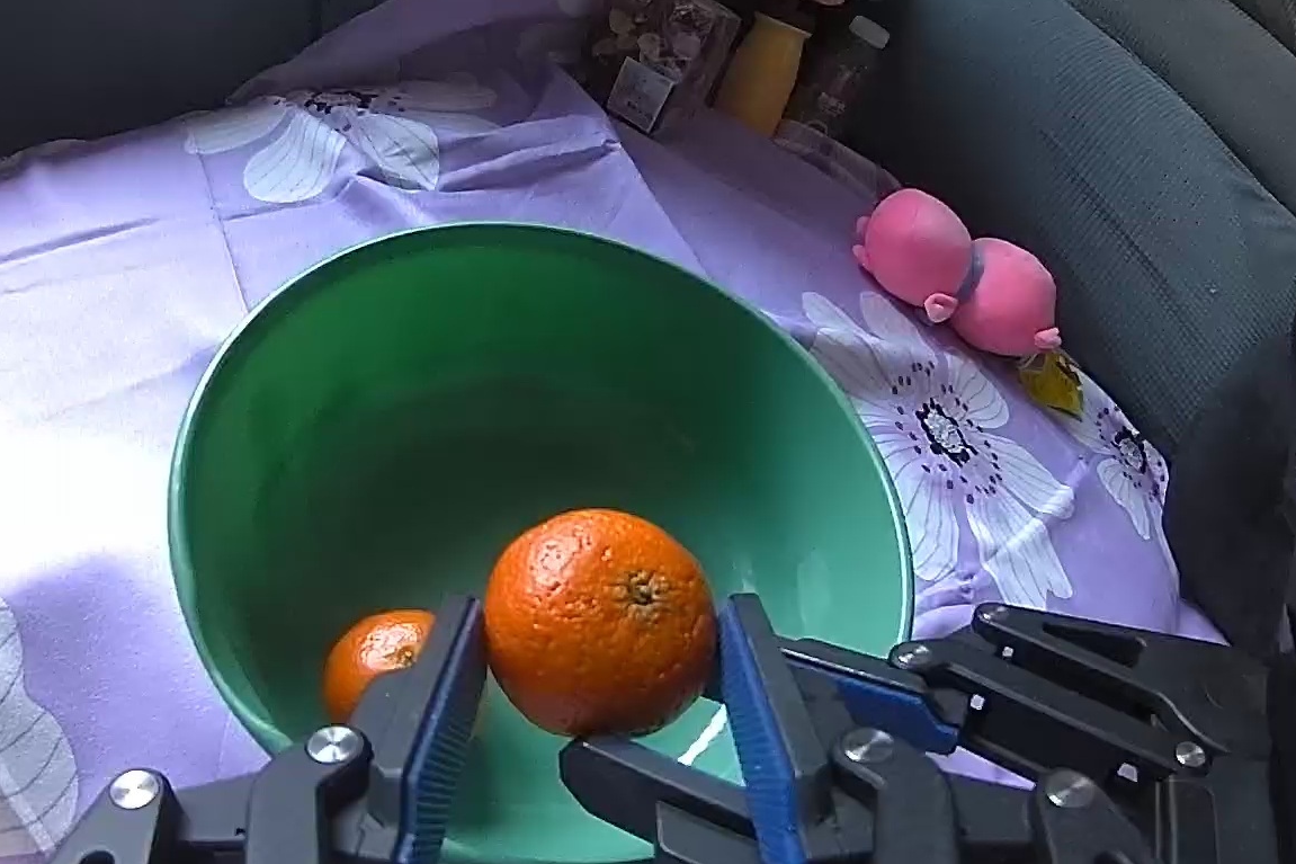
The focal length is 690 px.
Q1. Guess how far the green bowl @ [444, 389] is from the lens. (in cm)
A1. 25.1 cm

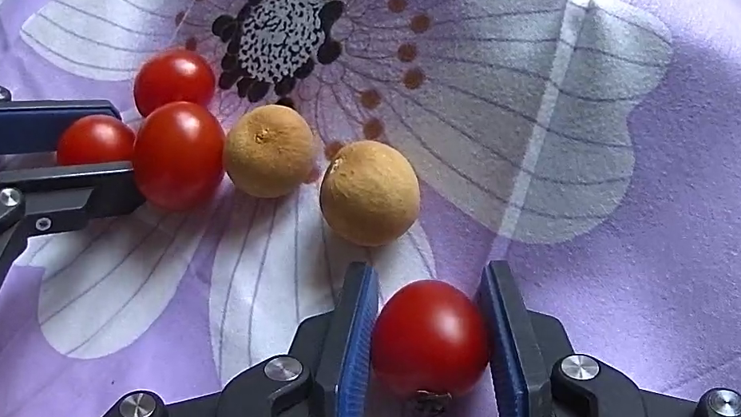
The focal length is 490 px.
Q2. Guess how far the fruit @ [372, 183] is from the lens. (in cm)
A2. 11.8 cm

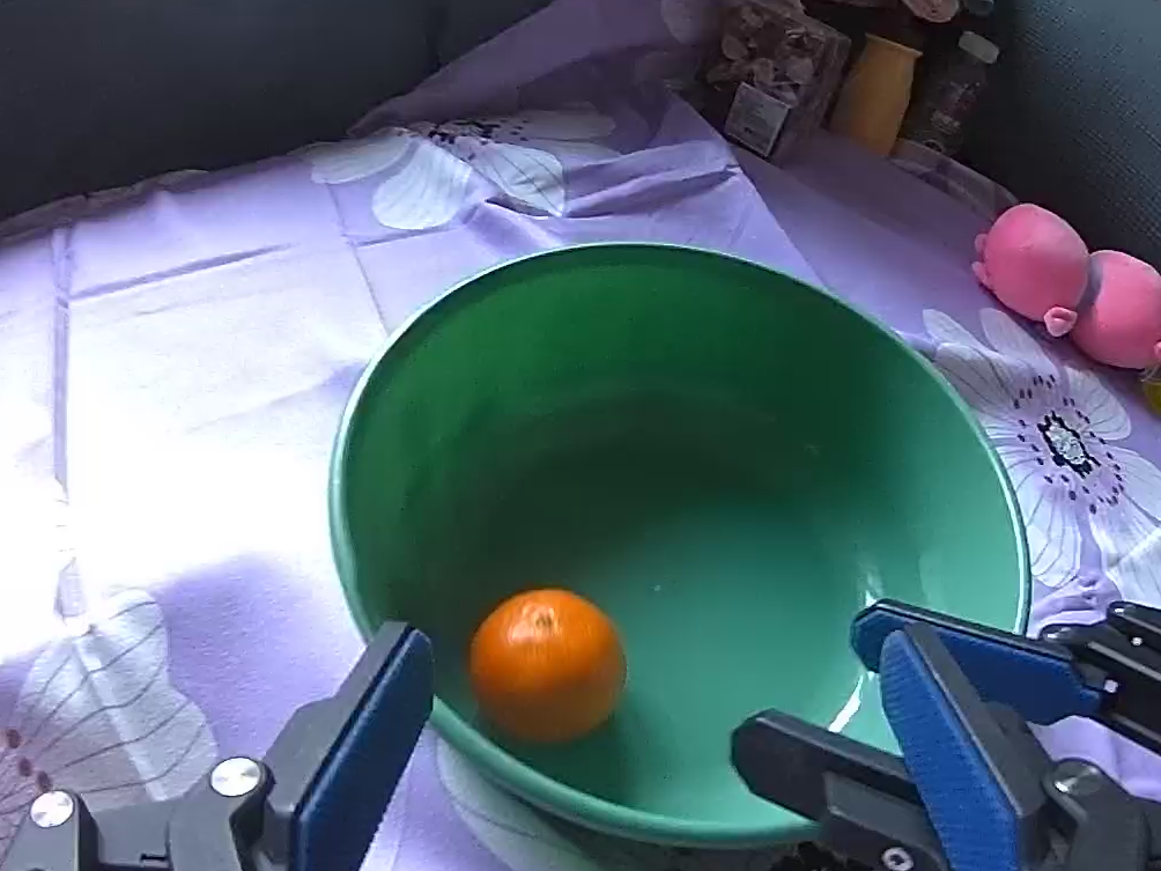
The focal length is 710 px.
Q3. Guess how far the green bowl @ [679, 436] is from the lens. (in cm)
A3. 28.7 cm

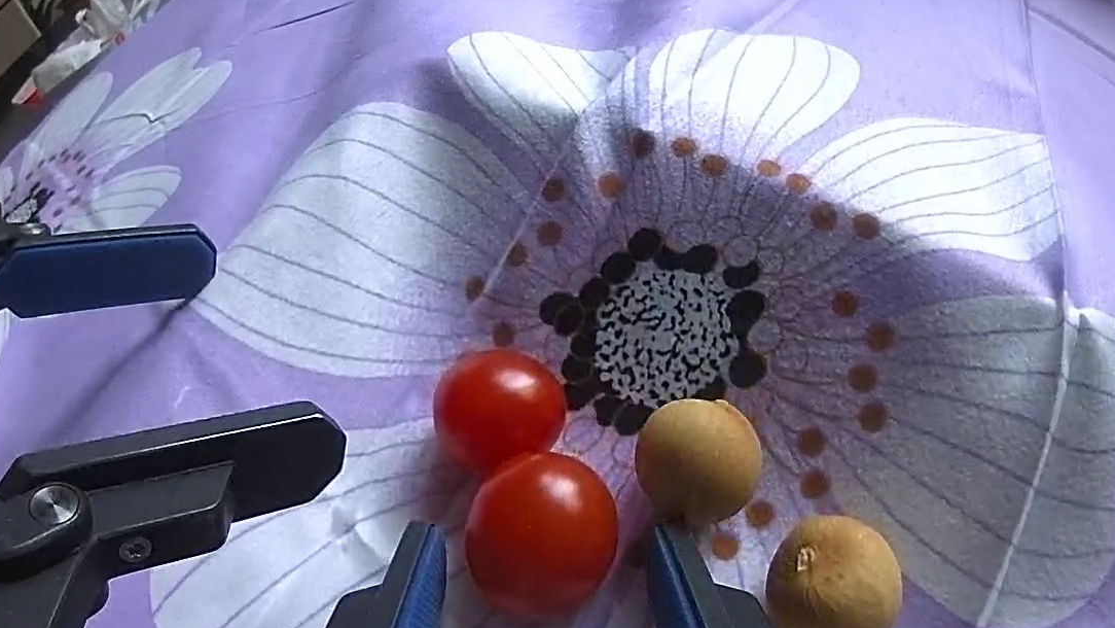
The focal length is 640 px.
Q4. Guess how far the tomato @ [544, 520] is from the lens. (in cm)
A4. 10.6 cm

